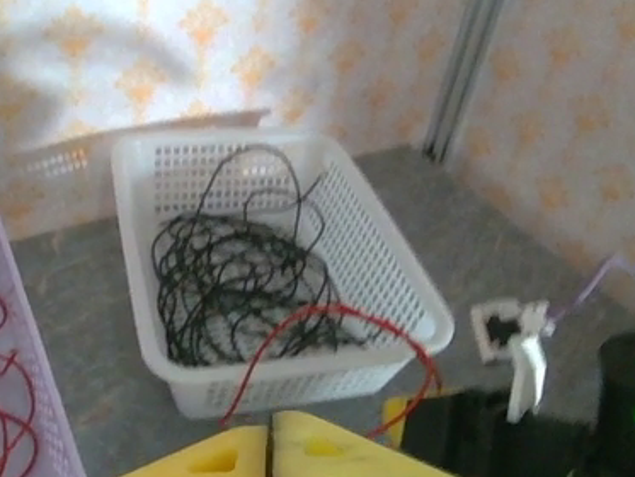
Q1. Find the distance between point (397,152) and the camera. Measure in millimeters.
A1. About 1014mm.

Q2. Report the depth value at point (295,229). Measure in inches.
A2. About 31.2in.

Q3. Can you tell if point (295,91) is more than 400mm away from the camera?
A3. Yes.

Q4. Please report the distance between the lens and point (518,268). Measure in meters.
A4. About 0.841m.

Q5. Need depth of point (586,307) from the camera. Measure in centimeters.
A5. About 81.1cm.

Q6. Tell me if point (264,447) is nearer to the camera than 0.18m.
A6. Yes.

